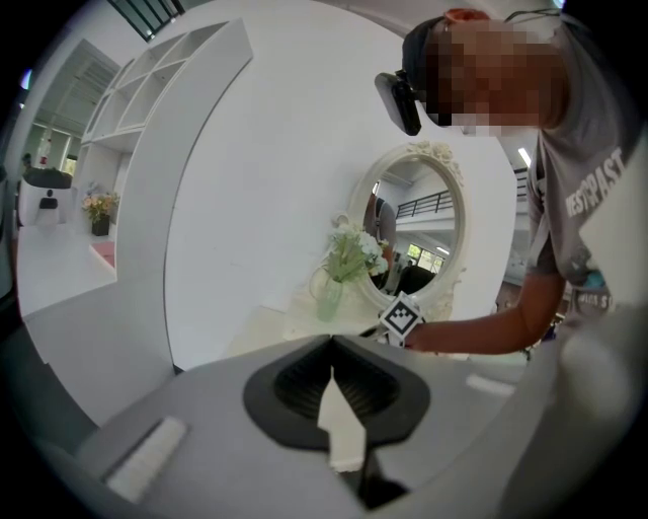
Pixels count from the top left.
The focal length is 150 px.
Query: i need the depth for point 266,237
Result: around 51.0 centimeters
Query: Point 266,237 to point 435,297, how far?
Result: around 72.6 centimeters
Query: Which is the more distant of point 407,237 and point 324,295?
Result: point 407,237
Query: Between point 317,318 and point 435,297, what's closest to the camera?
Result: point 317,318
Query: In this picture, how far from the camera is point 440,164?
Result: around 47.8 centimeters
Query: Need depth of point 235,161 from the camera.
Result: around 45.6 centimeters
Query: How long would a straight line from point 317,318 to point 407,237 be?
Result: around 45.4 centimeters
